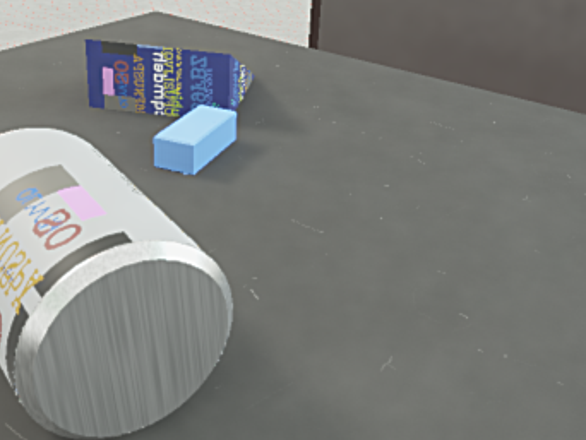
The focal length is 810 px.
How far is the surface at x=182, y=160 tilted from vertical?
about 0 deg
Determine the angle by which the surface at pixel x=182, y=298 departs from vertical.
about 0 deg
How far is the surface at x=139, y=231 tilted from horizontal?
about 11 deg
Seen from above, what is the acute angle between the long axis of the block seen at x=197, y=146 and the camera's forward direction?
about 18 deg
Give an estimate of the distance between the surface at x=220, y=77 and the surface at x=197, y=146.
about 3.3 inches
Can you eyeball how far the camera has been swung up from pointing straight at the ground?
about 62 deg
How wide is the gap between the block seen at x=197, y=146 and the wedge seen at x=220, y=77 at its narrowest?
about 1.0 inches
